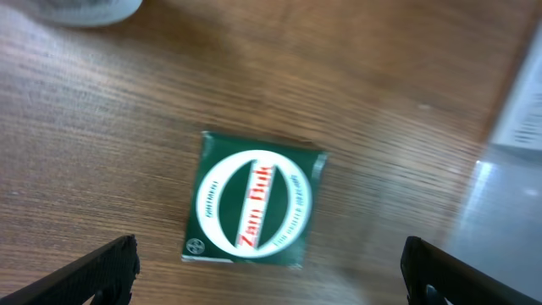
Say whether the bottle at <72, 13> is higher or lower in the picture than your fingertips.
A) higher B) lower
A
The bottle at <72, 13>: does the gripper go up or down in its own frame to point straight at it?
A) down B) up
B
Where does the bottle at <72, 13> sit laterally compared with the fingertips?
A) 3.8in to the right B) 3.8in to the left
B
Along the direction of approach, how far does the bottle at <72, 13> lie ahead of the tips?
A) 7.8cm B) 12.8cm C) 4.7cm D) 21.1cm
A
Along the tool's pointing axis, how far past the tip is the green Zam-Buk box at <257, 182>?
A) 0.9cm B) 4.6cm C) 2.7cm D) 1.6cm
B
